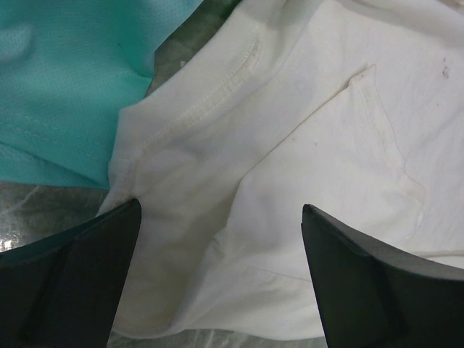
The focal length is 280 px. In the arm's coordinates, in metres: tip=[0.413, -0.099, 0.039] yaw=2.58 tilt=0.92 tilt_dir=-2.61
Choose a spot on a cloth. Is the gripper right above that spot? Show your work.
Cloth: pixel (76, 58)
Where the gripper would land: (198, 201)
Offset right in the picture ≈ -0.064 m
Offset up in the picture ≈ 0.071 m
Picture right, in the arm's axes = (cos(yaw), sin(yaw)) = (cos(2.58), sin(2.58)) = (-0.846, 0.533)
Picture up, in the arm's axes = (-sin(yaw), cos(yaw)) = (-0.533, -0.846)
Move = offset right · picture right + offset up · picture up = -0.064 · (-0.846, 0.533) + 0.071 · (-0.533, -0.846) = (0.016, -0.094) m
Goal = tip + move = (0.413, -0.099) + (0.016, -0.094) = (0.429, -0.193) m
Distance to move = √(0.016² + (-0.094)²) = 0.095 m
Lined up (within 0.02 m)? 0.095 ≥ 0.02, so no
